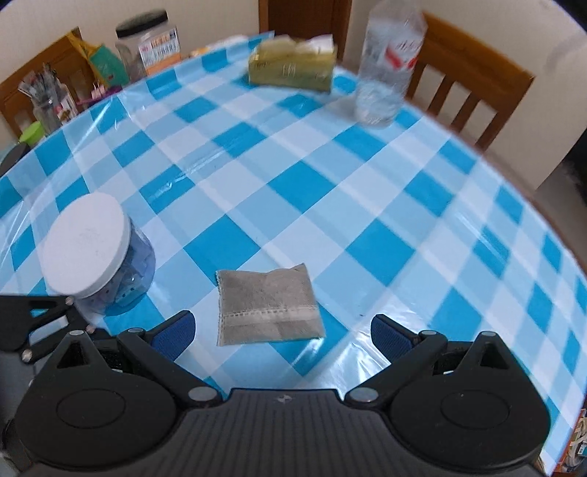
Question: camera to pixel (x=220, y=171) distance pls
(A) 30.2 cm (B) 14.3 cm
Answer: A

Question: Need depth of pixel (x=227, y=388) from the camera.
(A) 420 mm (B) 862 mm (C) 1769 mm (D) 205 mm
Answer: D

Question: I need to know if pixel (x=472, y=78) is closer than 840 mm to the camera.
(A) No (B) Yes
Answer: B

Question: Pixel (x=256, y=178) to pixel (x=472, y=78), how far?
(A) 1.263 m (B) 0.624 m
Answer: B

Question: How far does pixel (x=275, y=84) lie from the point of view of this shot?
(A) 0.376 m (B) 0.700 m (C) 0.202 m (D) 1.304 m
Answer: A

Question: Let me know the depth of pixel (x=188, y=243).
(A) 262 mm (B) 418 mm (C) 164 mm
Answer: A

